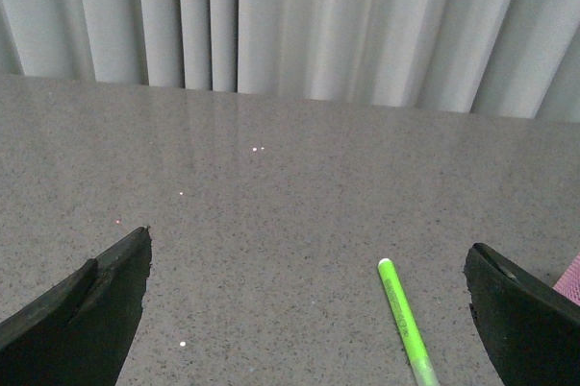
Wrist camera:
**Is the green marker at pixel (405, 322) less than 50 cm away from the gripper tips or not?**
Yep.

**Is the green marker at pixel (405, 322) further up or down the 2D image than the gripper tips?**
Down.

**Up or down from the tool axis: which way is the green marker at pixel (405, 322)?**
Down.

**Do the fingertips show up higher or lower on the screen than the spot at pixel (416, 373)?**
Higher.

